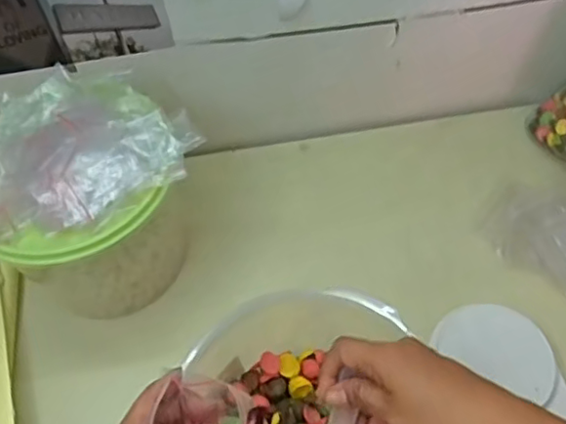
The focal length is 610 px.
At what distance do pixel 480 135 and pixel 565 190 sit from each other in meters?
0.129

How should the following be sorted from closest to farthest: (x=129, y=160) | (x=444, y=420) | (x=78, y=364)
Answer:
(x=444, y=420) → (x=129, y=160) → (x=78, y=364)

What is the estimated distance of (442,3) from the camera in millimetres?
663

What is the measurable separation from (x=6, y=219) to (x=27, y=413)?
0.731ft

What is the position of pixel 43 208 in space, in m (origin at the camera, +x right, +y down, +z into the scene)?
(-0.212, -0.004, 0.541)

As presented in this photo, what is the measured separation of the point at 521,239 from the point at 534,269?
0.037 metres

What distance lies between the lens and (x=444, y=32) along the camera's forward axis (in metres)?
0.697

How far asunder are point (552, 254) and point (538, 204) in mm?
67

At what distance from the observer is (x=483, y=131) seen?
0.796 metres

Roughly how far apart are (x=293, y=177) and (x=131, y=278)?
248 mm

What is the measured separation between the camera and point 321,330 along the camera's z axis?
0.598 metres

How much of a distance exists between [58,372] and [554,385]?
0.511m

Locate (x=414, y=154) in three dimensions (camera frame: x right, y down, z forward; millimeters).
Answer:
(173, -76, 797)

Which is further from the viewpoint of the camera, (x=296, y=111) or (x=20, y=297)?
(x=296, y=111)

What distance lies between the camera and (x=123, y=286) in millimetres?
654

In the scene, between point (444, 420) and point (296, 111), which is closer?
point (444, 420)

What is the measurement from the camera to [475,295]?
0.693 metres

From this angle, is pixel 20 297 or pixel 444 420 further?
pixel 20 297

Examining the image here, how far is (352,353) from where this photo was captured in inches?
16.68

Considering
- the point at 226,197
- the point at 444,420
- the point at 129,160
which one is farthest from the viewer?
the point at 226,197

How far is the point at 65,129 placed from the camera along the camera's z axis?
0.559 m

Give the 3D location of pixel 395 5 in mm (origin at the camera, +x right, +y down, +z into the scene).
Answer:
(124, -228, 656)

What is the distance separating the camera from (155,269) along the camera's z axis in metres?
0.660
